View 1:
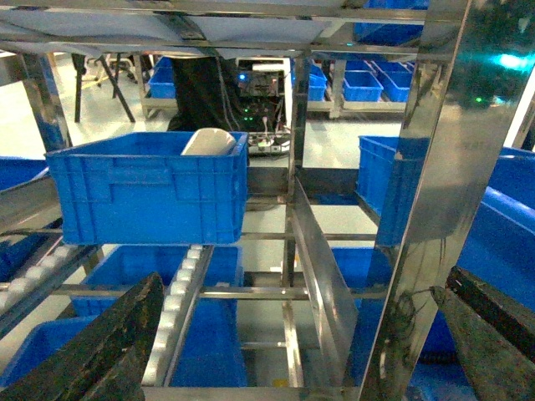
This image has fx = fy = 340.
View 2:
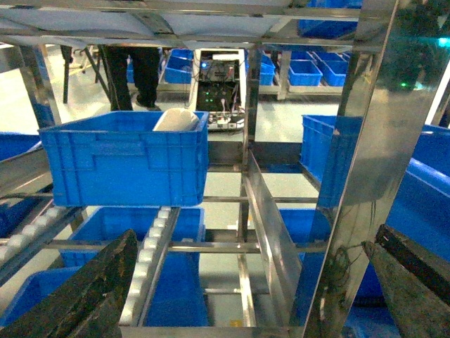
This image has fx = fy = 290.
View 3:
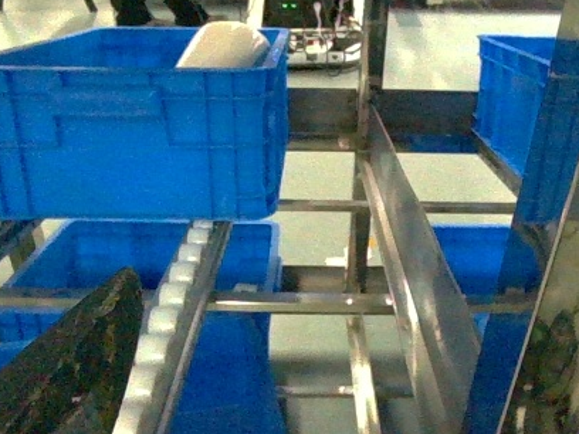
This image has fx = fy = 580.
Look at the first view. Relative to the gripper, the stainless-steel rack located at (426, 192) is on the right.
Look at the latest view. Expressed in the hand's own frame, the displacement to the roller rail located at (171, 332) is one hundred thirty-five millimetres left, two hundred seventy-seven millimetres down and two hundred forty-three millimetres forward.
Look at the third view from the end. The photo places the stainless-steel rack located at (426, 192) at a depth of one hundred seventy-seven millimetres.
